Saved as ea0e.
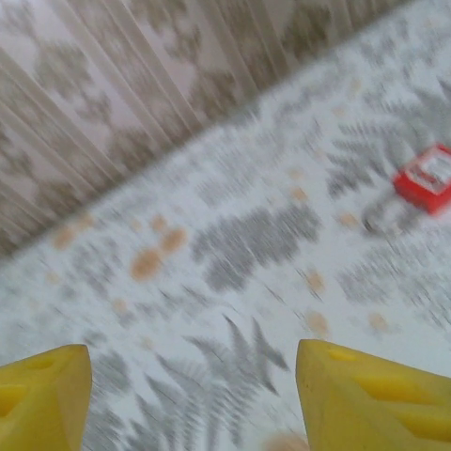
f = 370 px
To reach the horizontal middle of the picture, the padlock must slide left.
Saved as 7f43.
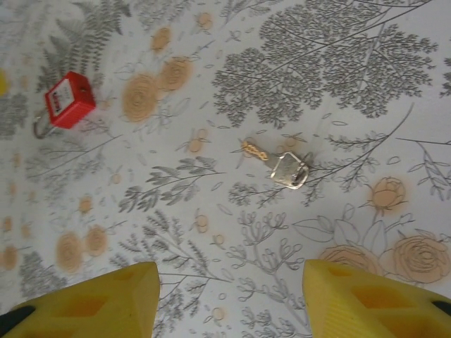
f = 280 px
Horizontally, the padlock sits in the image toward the left.
